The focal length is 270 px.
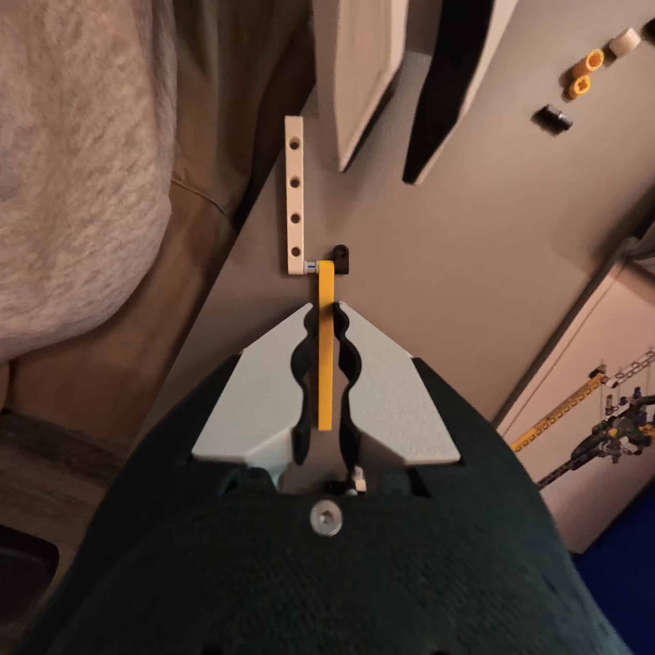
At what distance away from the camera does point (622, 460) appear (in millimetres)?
189

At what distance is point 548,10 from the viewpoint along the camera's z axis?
125 millimetres

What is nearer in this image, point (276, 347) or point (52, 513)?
point (276, 347)

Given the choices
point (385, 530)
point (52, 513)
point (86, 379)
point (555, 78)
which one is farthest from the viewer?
point (52, 513)

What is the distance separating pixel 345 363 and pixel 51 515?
1545mm

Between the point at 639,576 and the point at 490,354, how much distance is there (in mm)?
180

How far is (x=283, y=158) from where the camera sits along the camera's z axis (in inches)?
5.33

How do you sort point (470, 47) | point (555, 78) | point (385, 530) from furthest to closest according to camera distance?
point (555, 78) > point (470, 47) > point (385, 530)

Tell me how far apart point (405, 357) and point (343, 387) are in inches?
3.24

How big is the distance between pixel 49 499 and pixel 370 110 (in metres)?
1.56

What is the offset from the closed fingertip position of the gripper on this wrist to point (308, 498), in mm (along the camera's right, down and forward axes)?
(-4, 47, -100)

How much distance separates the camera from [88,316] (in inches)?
5.39

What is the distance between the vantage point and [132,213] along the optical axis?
12.6 centimetres

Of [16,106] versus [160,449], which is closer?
[160,449]

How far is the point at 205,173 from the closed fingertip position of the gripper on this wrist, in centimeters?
10.1

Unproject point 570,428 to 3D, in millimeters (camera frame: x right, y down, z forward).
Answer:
(160, 66, 181)

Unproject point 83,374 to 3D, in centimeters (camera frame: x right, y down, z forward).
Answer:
(-14.6, 2.8, 16.4)

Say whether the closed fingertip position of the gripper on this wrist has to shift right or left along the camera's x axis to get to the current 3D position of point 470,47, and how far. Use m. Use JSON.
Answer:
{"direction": "right", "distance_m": 0.041}

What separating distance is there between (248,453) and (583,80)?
211 millimetres

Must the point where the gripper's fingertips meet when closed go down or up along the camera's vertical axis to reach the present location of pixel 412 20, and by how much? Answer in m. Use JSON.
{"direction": "up", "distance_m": 0.086}

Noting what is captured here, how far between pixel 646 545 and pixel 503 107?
28.9 cm

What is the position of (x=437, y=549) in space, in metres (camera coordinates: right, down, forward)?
(0.018, 0.037, 0.046)

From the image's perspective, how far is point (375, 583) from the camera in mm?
42

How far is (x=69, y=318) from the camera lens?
0.430ft

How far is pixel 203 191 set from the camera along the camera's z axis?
15.5 cm

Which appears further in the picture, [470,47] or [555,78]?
[555,78]

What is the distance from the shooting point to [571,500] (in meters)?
0.20
